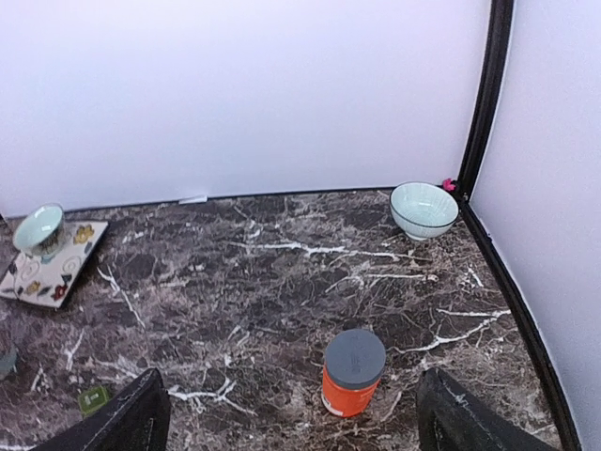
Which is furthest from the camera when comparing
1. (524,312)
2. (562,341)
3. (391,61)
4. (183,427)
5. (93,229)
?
(93,229)

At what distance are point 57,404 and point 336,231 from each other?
49.3 cm

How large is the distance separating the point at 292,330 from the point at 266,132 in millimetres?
340

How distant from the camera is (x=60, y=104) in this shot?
48.4 cm

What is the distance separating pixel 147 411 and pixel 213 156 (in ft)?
1.789

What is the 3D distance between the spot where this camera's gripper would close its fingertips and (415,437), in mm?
281

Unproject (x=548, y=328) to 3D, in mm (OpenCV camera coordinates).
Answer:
(383, 152, 357)

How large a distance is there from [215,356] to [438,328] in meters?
0.283

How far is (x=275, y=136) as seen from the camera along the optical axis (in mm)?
558

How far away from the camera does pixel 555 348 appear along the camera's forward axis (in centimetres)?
33.6

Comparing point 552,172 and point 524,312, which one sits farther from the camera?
point 524,312

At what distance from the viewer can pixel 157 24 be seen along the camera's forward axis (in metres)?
0.416

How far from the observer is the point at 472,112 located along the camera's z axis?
20.52 inches

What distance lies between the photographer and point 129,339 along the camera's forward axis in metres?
0.382

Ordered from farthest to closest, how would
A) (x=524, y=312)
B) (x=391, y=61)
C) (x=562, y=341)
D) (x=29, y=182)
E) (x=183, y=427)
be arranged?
1. (x=29, y=182)
2. (x=391, y=61)
3. (x=524, y=312)
4. (x=562, y=341)
5. (x=183, y=427)

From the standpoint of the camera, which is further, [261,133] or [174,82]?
[261,133]

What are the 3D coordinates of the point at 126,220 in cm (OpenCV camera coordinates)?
(-32.4, -1.2, 57.4)

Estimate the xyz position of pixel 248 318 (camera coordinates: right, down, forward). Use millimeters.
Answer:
(-56, 119, 405)

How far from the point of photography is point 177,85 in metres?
0.488

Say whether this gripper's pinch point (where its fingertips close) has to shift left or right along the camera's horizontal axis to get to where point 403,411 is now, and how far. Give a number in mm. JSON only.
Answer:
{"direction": "right", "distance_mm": 122}

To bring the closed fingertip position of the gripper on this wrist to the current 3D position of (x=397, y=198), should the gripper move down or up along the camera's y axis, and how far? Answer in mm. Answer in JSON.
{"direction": "up", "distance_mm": 95}

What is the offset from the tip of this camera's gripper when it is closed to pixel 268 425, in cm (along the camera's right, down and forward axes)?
(-2.6, 16.1, 20.6)

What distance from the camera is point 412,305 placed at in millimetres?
401

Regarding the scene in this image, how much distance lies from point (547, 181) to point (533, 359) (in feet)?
0.837

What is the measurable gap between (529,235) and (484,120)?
0.747 ft

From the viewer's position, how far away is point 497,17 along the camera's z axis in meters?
0.383

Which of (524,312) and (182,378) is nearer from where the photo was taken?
(182,378)
